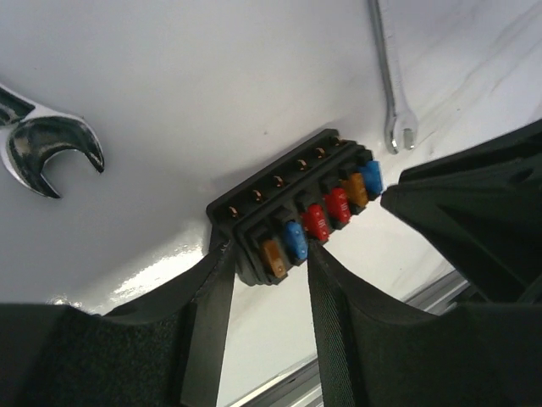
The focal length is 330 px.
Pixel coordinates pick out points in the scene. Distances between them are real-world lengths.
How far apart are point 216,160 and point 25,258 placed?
0.09m

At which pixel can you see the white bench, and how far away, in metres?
[211,86], 0.157 metres

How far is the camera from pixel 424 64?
0.832 feet

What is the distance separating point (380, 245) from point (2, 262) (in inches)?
9.26

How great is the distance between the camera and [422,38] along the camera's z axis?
245 mm

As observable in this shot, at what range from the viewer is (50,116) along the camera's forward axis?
118 mm

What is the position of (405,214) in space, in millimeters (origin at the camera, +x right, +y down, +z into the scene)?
(71, 5, 175)

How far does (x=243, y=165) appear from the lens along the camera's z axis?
0.18m

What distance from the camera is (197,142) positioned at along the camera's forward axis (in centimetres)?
15.8

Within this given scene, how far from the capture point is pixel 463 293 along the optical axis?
0.38m

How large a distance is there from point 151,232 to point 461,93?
289 mm

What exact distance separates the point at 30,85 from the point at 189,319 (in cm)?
10.5

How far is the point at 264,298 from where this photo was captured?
0.663 feet

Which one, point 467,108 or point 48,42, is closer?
point 48,42

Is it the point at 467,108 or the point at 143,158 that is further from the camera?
the point at 467,108

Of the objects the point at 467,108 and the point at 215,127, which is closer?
the point at 215,127

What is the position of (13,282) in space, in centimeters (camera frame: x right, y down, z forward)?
(-9.8, 2.9, 12.5)

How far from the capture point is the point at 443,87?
10.84 inches
